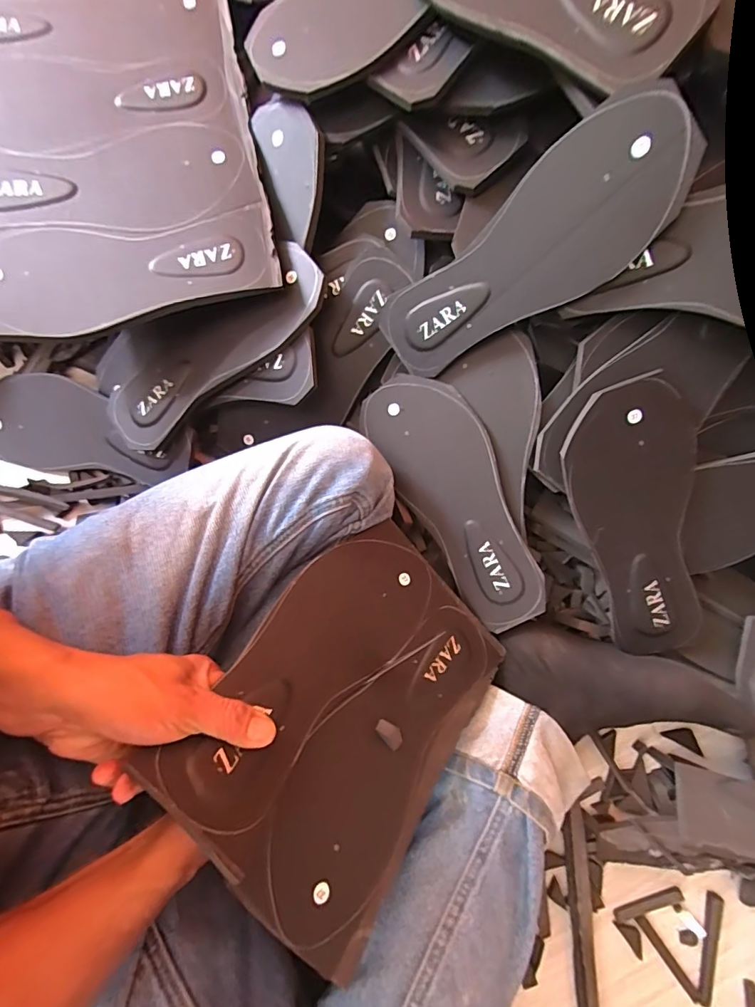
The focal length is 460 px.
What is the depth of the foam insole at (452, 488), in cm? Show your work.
Endpoints: (392, 380), (535, 618)
Real span ~ 25.9 cm
Span in the image = sqrt((535 - 392)**2 + (618 - 380)**2) = 278 px
Distance = focal length * real span / span in the image = 460 * 25.9 / 278 = 42.9 cm
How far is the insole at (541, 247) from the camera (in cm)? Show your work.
Endpoints: (411, 373), (689, 109)
Real span ~ 30.7 cm
Span in the image = sqrt((689 - 411)**2 + (373 - 109)**2) = 383 px
Distance = focal length * real span / span in the image = 460 * 30.7 / 383 = 36.9 cm
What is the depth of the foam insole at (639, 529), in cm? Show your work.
Endpoints: (630, 379), (632, 654)
Real span ~ 24.0 cm
Span in the image = sqrt((632 - 630)**2 + (654 - 379)**2) = 275 px
Distance = focal length * real span / span in the image = 460 * 24.0 / 275 = 40.1 cm
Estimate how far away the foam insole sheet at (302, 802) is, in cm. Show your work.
Endpoints: (483, 624), (230, 889)
Real span ~ 26.3 cm
Span in the image = sqrt((483 - 230)**2 + (889 - 624)**2) = 366 px
Distance = focal length * real span / span in the image = 460 * 26.3 / 366 = 33.1 cm
